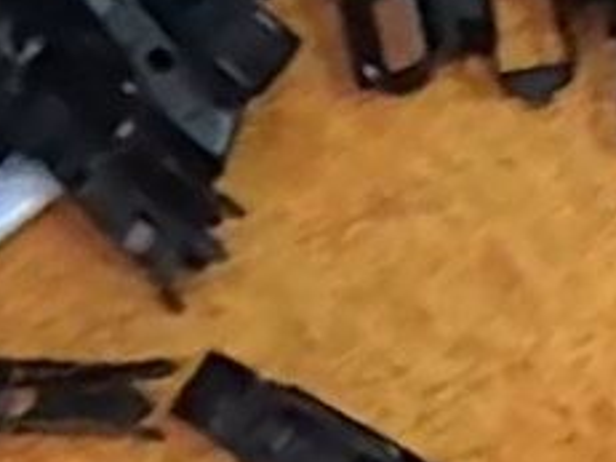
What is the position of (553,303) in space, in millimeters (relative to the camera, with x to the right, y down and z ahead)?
(60, 18, 387)

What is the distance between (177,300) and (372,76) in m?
0.08

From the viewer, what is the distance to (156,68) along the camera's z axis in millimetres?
407

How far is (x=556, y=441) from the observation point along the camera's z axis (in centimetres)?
37.3

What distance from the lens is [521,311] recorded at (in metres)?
0.39

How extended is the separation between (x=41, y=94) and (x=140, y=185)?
0.04 meters

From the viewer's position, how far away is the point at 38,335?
40.7cm

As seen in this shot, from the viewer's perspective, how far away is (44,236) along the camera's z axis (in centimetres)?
42.1

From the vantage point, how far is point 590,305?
0.38 m

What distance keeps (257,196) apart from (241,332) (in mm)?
39

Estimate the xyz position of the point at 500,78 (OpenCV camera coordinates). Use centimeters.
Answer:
(5.0, -4.0, 41.2)

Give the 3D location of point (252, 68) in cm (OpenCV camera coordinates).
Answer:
(-1.3, -4.0, 39.6)

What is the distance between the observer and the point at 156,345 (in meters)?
0.40

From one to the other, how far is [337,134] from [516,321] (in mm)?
71

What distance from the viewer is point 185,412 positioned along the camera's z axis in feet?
1.25

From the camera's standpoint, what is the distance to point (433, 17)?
40.8 cm

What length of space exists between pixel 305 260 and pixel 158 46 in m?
0.07
